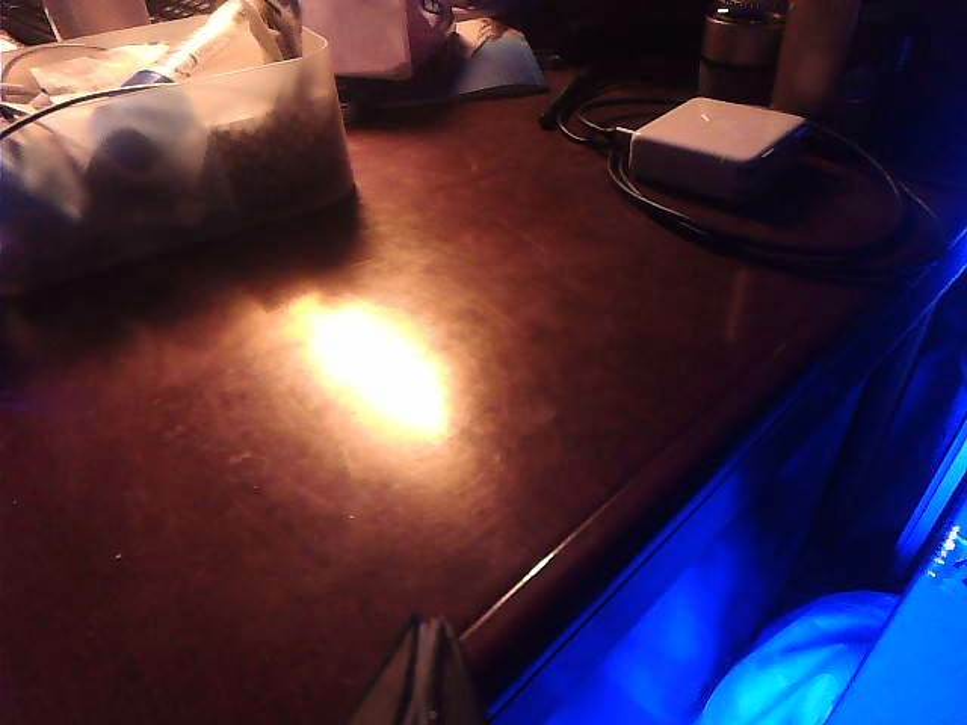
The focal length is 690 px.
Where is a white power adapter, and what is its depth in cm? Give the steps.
Pixel: (719, 150)
Endpoints: (639, 129), (786, 164)
Size in the image = √((786 − 639)² + (164 − 129)²) = 151 px
Physical size ≈ 8.7 cm
Distance from the camera = focal length × physical size / size in the image = 690 × 8.7 / 151 = 39.8 cm
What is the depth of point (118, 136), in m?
0.34
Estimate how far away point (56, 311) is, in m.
0.34
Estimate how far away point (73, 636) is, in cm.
20.3
